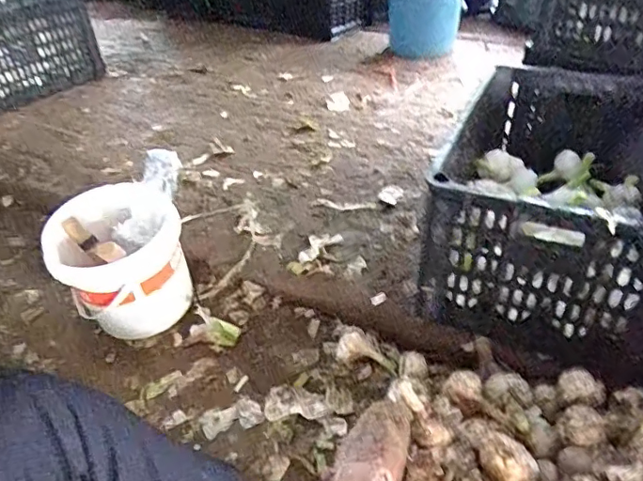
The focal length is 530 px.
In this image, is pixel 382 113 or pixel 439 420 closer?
pixel 439 420

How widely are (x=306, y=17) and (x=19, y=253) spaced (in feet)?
3.981

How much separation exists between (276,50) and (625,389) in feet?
4.979

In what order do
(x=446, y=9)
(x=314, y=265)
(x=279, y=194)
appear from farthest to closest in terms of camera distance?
(x=446, y=9) → (x=279, y=194) → (x=314, y=265)

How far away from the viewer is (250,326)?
2.908 ft

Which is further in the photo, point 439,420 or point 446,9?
point 446,9

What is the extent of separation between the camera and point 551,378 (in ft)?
2.289

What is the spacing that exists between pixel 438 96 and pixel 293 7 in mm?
684

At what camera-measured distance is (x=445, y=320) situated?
0.743 metres

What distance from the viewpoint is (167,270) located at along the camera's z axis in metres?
0.819

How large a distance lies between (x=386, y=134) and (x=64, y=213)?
0.722 m

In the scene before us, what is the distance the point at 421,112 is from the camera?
136.0cm

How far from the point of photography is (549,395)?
66.7 cm

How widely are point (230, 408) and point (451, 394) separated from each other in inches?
12.18

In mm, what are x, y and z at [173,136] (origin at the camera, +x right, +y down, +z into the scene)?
(-343, -240, 1224)

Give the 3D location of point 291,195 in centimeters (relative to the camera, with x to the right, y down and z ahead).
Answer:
(-5.9, -8.9, 105.9)

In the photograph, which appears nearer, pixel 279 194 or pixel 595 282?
pixel 595 282

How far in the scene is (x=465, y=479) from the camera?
598 mm

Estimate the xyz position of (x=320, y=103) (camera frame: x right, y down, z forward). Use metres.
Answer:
(-0.004, -0.358, 1.384)

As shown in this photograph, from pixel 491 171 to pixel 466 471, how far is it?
0.501m

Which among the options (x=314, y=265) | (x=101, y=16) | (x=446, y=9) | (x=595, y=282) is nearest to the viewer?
(x=595, y=282)

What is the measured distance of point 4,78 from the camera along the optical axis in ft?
4.716

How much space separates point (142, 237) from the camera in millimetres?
798
